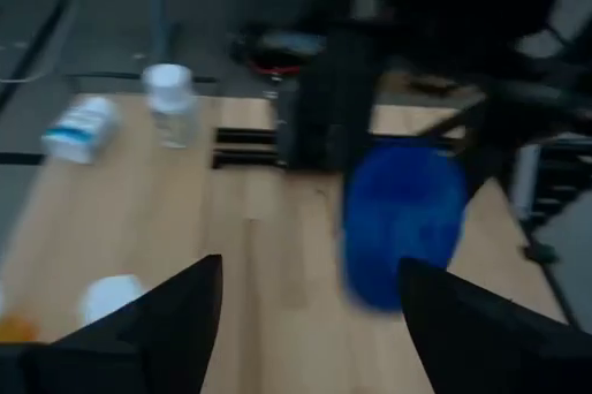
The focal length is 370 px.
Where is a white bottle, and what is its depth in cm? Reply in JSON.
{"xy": [167, 78], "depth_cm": 42.4}
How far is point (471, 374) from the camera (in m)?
0.07
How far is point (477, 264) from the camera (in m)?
0.59
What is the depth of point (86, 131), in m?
0.44
